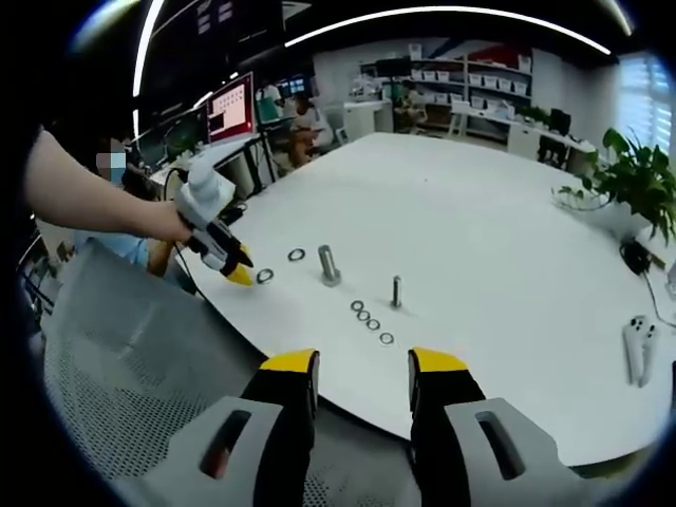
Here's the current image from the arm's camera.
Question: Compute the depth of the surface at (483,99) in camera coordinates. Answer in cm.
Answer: ~336.8 cm

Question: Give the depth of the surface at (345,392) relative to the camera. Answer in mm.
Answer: ~225 mm

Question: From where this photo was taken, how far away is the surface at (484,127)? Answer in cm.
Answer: ~368.8 cm

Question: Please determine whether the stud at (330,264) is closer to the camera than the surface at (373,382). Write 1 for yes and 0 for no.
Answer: 0

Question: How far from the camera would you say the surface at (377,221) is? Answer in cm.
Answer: ~47.5 cm

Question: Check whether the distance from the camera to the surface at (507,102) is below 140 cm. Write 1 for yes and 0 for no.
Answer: 0

